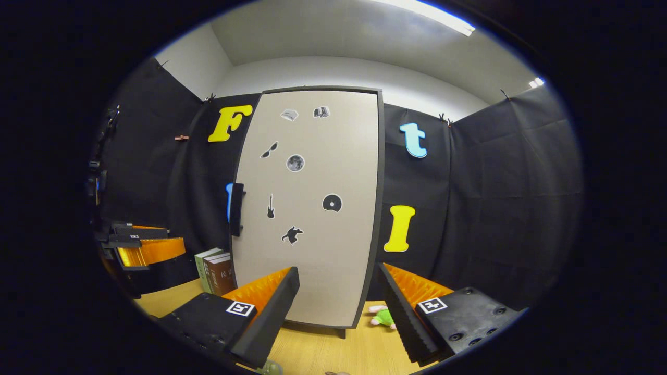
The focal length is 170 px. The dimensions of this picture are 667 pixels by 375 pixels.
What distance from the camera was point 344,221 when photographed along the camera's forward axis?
0.338 m

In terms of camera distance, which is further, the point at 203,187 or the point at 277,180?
the point at 203,187

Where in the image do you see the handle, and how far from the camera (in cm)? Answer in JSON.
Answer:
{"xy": [235, 209], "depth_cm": 33.6}

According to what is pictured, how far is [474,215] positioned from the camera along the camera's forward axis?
0.650m

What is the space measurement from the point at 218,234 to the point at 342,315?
719mm

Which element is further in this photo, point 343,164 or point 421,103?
point 421,103

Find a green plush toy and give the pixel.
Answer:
[383,316]

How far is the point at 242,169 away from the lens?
0.362 metres

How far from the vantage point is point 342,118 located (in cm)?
36.9

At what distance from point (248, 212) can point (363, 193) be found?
264 mm

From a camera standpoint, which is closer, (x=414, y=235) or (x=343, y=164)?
(x=343, y=164)

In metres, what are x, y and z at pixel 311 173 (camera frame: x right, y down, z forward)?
(-0.049, -0.043, 0.354)

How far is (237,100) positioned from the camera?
76.8 centimetres

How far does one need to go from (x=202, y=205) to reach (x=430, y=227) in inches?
49.59

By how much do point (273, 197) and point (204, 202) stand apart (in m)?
0.647

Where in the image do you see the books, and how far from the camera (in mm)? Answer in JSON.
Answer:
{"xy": [214, 272], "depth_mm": 383}

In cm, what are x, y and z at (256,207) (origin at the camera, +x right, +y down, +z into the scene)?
(-17.7, 4.0, 34.9)

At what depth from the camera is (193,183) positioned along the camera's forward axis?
67.2 centimetres

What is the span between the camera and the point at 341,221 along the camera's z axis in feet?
1.110

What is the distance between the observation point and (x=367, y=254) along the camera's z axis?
1.065ft
